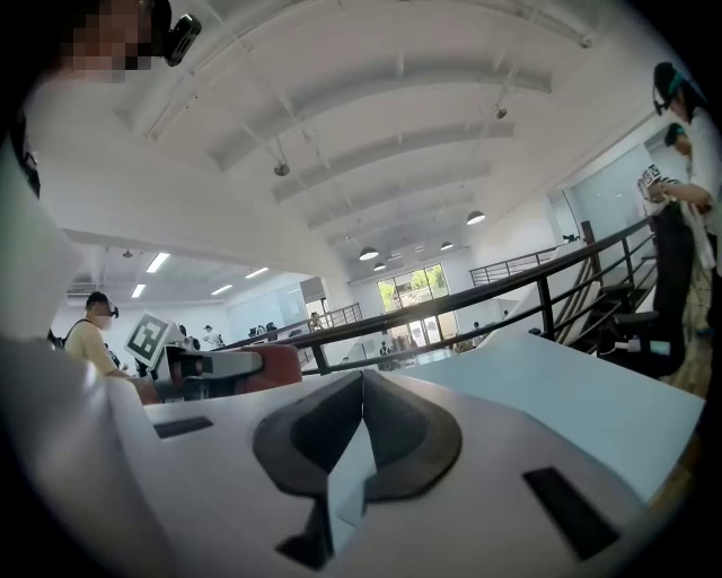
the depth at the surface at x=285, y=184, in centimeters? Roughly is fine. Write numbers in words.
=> three hundred five centimetres
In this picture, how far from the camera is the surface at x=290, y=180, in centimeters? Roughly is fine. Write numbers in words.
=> two hundred ninety-seven centimetres
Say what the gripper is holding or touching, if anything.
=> A thin, pale blue-white piece
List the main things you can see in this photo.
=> There are people wearing head-mounted gear, dark railings, hanging lamps, a pale blue surface, a black-and-white marker and a bright window.
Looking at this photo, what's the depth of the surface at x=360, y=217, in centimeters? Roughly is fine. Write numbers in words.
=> four hundred seventy-eight centimetres
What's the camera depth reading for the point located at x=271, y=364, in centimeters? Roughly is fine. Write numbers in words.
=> nineteen centimetres
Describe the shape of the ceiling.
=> The ceiling looks curved, with arched ribs running across it.
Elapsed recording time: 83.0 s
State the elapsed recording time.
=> The elapsed recording time is 83.0 s.
